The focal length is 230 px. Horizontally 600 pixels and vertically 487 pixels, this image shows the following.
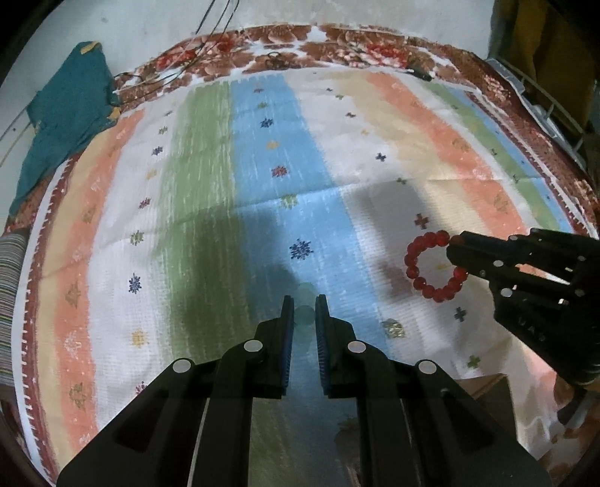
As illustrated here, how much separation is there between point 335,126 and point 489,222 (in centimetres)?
27.4

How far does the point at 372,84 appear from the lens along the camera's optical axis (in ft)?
1.365

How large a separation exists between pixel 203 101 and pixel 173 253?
13.38 inches

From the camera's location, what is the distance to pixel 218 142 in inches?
11.93

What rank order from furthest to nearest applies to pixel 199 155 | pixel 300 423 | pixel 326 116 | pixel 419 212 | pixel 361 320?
1. pixel 326 116
2. pixel 199 155
3. pixel 419 212
4. pixel 361 320
5. pixel 300 423

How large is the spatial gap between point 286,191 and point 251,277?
10.6cm

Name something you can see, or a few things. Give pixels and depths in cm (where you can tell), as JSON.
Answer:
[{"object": "red bracelet", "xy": [425, 284]}, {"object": "teal cloth", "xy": [63, 112]}, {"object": "pale blue bead bracelet", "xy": [305, 314]}, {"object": "striped cloth", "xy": [262, 149], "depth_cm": 29.5}]

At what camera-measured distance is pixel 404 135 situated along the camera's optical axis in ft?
1.050

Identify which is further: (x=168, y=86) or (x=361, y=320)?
(x=168, y=86)

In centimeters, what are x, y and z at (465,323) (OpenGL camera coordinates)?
(16.9, -8.0, -18.9)

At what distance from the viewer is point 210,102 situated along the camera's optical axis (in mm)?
361

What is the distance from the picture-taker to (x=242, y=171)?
275mm

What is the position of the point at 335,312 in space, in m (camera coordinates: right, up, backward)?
(0.028, -0.058, -0.200)

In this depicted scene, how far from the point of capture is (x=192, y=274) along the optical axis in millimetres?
209

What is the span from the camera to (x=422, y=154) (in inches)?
11.76

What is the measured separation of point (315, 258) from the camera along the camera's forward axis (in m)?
0.223

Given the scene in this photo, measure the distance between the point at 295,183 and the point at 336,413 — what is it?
0.244m

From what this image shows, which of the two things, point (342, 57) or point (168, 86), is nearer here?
point (168, 86)
